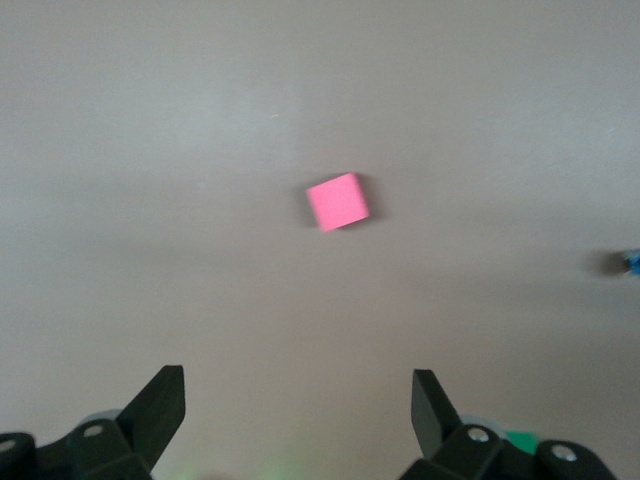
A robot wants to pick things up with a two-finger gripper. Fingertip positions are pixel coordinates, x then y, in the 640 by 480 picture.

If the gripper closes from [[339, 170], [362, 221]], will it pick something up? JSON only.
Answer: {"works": true}

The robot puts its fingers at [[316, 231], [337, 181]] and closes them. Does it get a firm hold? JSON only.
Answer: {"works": false, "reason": "finger_hits_object"}

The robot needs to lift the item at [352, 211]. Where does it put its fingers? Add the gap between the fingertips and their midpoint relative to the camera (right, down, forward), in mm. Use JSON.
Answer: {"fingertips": [[312, 211], [368, 189]], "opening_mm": 81, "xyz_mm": [23, -58, 519]}

